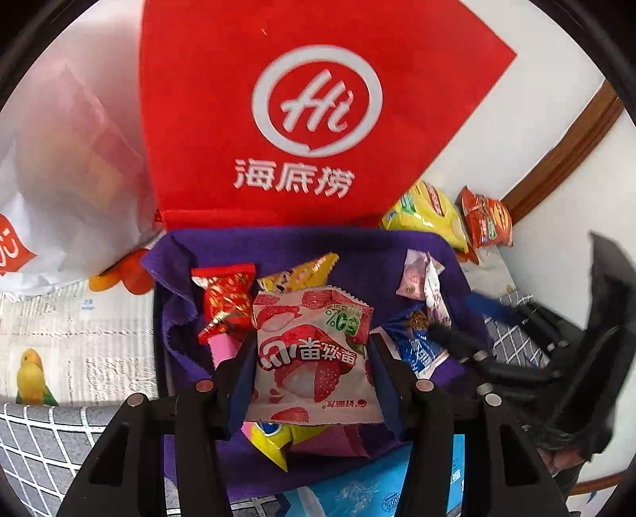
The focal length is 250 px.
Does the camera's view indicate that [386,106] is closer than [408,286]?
Yes

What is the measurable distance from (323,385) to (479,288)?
0.358m

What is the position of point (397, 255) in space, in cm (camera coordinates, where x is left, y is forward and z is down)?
(-10.1, 28.4, -2.5)

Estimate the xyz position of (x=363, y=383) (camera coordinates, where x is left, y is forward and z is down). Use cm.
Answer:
(-2.0, 9.4, 4.5)

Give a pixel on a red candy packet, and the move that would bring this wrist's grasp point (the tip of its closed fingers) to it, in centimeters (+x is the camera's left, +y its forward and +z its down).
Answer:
(228,306), offset (6.5, 4.8, -1.2)

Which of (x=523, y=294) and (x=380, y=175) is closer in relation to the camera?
(x=380, y=175)

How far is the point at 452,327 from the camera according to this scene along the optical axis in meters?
0.256

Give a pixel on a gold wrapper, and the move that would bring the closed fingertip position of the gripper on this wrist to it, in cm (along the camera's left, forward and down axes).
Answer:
[297, 275], offset (1.0, 3.2, -3.6)

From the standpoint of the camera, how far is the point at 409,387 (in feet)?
0.239

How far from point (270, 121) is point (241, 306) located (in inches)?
5.31

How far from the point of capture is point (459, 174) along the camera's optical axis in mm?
365

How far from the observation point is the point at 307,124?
13.9cm

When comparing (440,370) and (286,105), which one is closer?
(286,105)

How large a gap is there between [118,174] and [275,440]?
8.80 inches

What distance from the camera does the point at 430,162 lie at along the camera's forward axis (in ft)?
0.591

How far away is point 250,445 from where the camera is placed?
148mm

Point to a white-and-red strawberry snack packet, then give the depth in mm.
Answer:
[314,349], 94 mm

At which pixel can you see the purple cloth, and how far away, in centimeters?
(357, 255), 26.6 centimeters

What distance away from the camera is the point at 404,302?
0.258 meters

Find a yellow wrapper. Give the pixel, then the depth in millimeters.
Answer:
[274,441], 115 millimeters

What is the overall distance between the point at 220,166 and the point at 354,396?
165mm

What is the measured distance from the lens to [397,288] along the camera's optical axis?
10.40 inches
